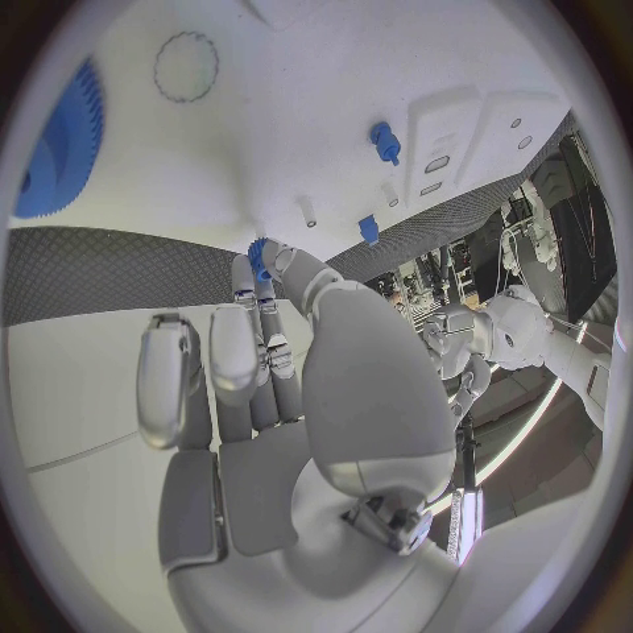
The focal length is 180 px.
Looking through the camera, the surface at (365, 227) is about 0.19 meters away.
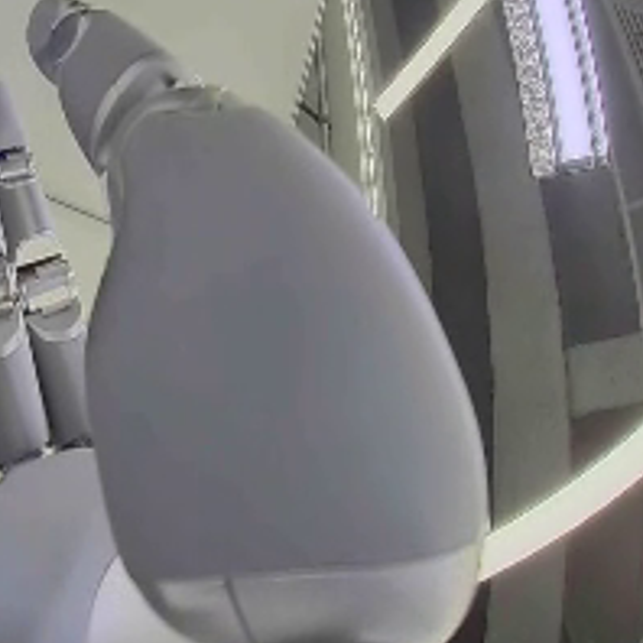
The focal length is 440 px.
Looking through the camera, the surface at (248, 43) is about 1.24 meters away.
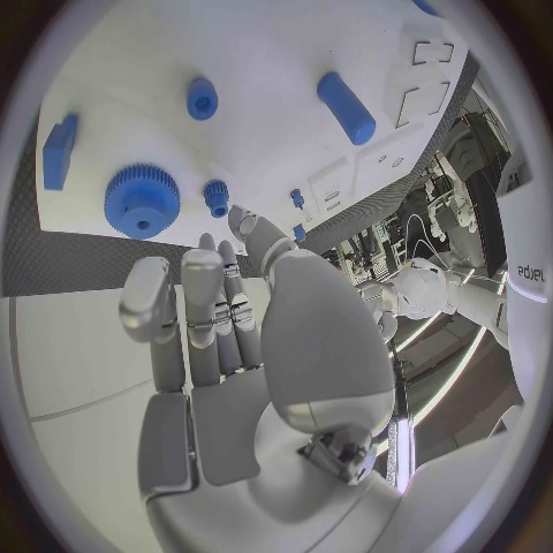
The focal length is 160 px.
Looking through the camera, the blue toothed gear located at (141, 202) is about 0.08 meters away.
